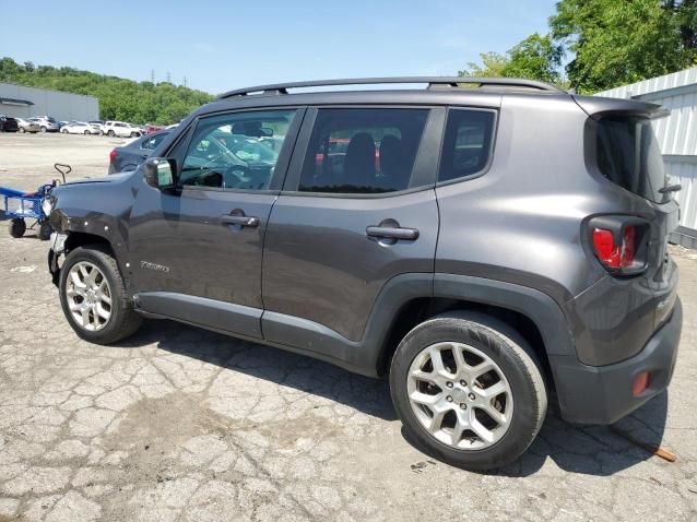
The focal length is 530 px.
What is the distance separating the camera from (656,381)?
254 cm

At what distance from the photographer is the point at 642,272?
239 cm

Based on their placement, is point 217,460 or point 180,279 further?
point 180,279

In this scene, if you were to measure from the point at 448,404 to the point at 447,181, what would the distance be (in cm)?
111

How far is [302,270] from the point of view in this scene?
9.87ft

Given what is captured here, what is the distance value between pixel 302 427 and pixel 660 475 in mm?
1880

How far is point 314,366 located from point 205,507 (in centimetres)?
155

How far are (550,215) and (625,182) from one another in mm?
418

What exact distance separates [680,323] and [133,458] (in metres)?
2.93

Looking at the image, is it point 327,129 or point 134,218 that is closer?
point 327,129

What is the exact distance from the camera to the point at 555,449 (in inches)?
114

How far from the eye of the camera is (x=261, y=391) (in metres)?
3.47

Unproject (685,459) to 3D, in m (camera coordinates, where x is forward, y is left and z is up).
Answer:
(2.83, -1.79, -1.05)

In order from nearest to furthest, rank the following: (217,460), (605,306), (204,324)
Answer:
(605,306) < (217,460) < (204,324)

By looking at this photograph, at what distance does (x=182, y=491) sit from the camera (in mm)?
2486

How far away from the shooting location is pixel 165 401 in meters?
3.31

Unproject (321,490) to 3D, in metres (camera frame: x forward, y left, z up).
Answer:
(2.52, 0.13, -1.09)

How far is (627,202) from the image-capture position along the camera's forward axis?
2351mm

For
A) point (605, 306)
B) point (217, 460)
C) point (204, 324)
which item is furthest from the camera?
point (204, 324)

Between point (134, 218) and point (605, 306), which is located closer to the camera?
point (605, 306)

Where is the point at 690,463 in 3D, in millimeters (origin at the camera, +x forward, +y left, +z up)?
(2791, -1797, -1063)

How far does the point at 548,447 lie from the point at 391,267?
52.9 inches

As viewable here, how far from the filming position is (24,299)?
512cm
